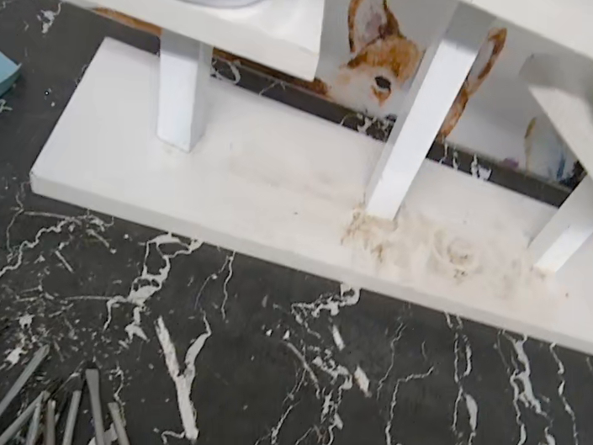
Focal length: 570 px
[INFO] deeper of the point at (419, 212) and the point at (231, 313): point at (419, 212)
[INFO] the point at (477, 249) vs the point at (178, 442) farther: point at (477, 249)
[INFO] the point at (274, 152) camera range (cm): 48.4
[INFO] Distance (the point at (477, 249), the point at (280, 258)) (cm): 16.9
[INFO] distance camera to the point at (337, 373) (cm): 38.5
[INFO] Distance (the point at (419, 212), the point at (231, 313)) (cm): 18.2
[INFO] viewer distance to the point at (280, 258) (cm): 43.0
